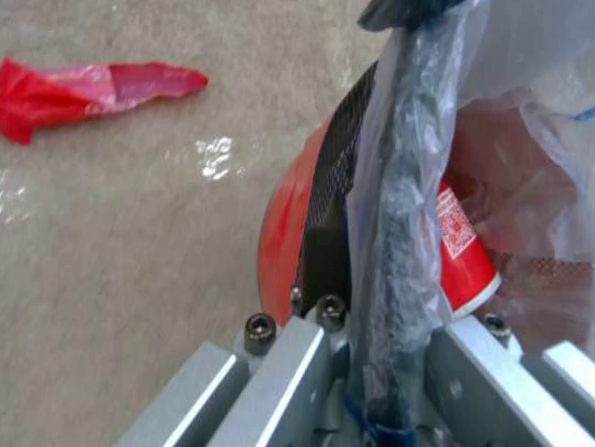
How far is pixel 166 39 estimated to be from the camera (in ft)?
1.587

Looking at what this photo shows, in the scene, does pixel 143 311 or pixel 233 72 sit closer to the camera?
pixel 143 311

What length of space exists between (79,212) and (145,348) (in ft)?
0.428

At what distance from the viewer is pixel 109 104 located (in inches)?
15.78

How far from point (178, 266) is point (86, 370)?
11.3 centimetres

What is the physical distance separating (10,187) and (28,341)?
0.120 metres

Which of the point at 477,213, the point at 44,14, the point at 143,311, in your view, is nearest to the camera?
the point at 477,213

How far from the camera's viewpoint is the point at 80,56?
43.6 centimetres

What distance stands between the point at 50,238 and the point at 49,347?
8.2 centimetres

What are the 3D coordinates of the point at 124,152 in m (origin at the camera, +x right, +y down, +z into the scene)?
(-0.199, -0.062, 0.423)

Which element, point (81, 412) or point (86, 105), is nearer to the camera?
point (81, 412)

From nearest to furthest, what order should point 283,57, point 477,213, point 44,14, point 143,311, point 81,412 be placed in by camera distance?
point 477,213, point 81,412, point 143,311, point 44,14, point 283,57

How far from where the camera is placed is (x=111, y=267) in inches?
15.15

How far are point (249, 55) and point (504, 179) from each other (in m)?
0.408

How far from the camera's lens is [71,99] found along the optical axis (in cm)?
38.4

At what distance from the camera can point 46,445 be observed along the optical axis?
32.7cm

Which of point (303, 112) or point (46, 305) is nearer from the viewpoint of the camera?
point (46, 305)

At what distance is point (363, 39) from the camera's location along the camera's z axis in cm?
61.8

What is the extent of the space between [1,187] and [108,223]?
10.0 centimetres

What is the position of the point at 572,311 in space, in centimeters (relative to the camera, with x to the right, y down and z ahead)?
(15.2, 3.6, 18.9)

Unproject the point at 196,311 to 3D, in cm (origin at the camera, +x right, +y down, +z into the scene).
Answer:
(-11.0, 7.2, 39.8)

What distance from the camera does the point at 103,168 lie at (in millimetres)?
410

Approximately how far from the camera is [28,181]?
381 mm
